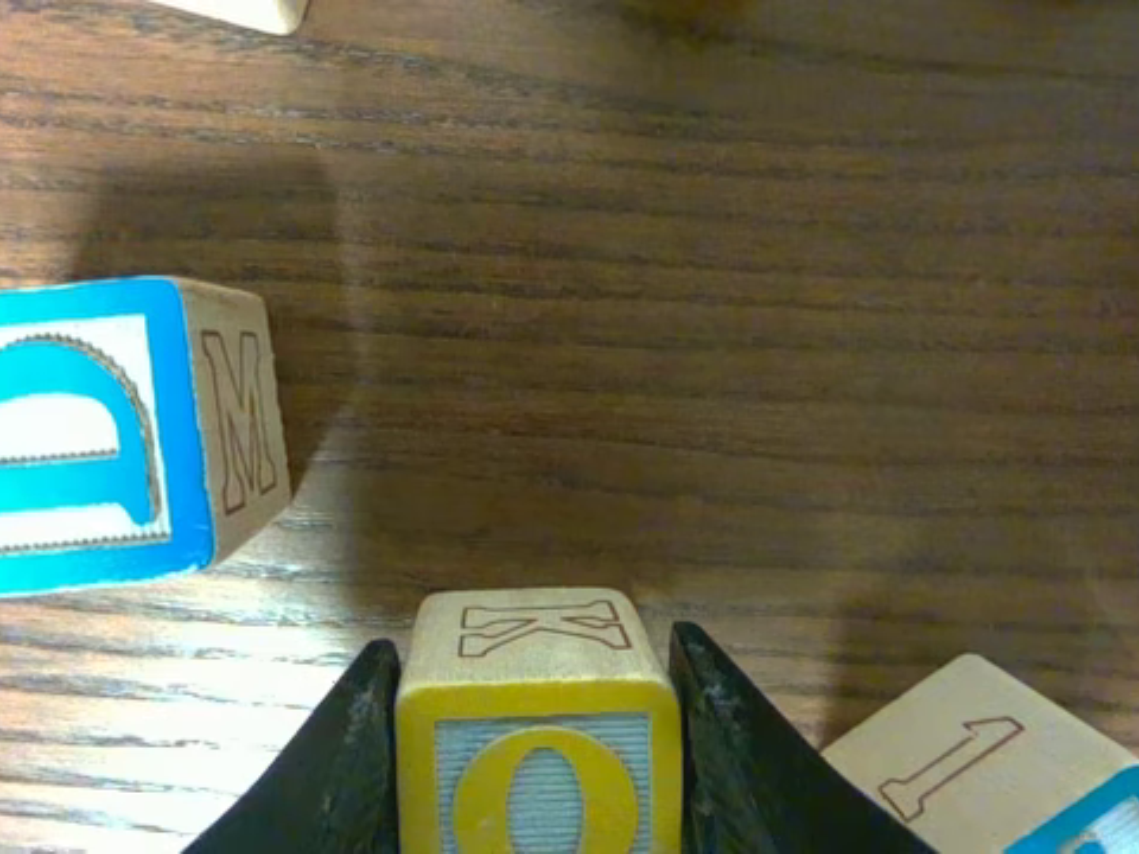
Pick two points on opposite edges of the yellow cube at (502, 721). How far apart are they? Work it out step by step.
Physical size ~ 2.8 cm
Endpoints: (397, 721), (679, 721)
Size in the image = 679 - 397 = 282 px
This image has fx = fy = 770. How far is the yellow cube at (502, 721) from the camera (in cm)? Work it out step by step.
Depth = focal length * physical size / size in the image = 770 * 2.8 / 282 = 7.6 cm
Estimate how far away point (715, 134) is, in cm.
10.5
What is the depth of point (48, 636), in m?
0.108
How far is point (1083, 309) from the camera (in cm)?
10.8
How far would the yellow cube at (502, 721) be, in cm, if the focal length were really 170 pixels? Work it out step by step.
Depth = focal length * physical size / size in the image = 170 * 2.8 / 282 = 1.7 cm
